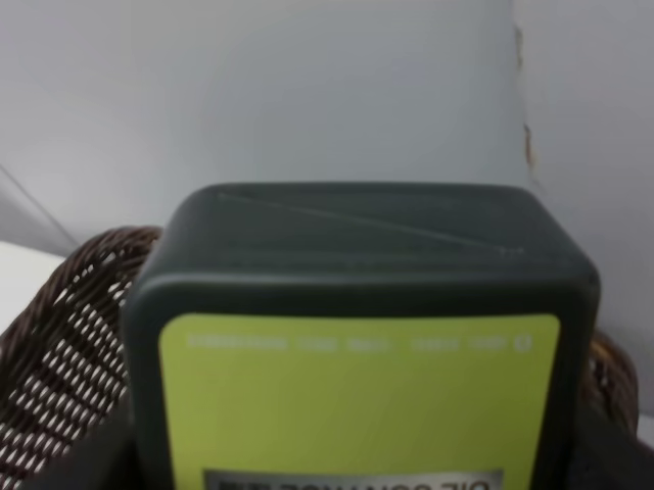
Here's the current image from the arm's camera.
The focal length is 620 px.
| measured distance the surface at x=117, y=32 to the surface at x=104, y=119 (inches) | 3.4 |
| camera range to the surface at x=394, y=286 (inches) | 3.0 |
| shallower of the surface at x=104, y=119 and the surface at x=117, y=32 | surface at x=117, y=32 |
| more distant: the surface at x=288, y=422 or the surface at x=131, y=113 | surface at x=131, y=113 |
